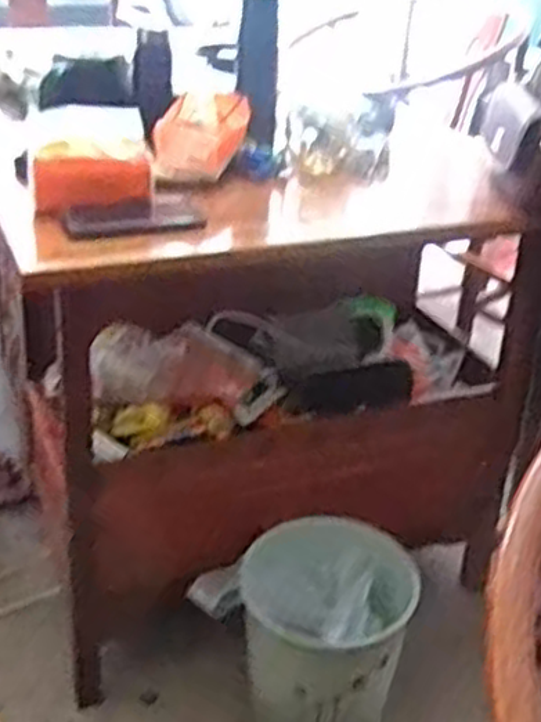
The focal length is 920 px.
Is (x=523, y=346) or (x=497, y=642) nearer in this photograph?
(x=497, y=642)

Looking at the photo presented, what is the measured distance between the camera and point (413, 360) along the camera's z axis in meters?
1.431

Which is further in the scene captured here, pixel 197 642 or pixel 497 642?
pixel 197 642

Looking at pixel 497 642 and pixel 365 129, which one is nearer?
pixel 497 642

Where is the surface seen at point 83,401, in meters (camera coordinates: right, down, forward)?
(-0.228, 0.049, 1.138)

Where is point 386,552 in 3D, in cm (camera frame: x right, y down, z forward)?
(15.8, 25.8, 128.4)

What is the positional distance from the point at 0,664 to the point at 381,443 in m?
0.649

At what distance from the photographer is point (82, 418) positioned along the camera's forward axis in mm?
1149

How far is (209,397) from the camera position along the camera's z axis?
4.309 ft

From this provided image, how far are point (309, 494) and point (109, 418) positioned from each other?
1.015 feet

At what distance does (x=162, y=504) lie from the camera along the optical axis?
127.0 centimetres

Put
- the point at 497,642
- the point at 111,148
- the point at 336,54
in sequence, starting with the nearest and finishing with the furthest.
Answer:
the point at 497,642, the point at 111,148, the point at 336,54

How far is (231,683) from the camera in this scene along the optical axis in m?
1.331

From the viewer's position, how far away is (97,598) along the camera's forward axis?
1265 millimetres

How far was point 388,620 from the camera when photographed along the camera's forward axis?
127.1 centimetres

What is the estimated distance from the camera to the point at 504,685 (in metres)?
0.599

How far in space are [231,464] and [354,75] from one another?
1.504 metres

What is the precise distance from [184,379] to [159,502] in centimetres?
17.5

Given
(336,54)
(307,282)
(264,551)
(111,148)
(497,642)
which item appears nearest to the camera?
(497,642)

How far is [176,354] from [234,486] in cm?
21.1

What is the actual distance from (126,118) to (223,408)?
425mm

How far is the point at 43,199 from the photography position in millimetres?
1065

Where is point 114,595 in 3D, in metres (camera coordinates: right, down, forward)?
(-0.211, 0.313, 1.281)
